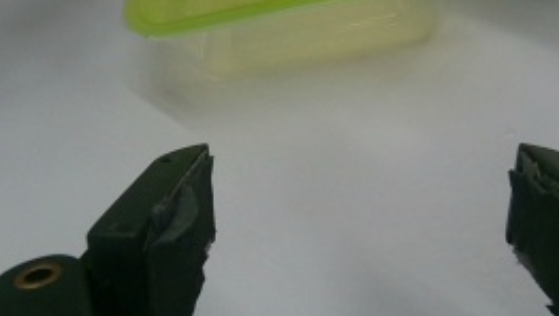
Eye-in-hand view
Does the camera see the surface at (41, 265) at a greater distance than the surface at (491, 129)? nope
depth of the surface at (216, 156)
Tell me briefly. 22.2 cm, roughly.
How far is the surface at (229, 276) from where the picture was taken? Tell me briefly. Depth: 19.1 cm.
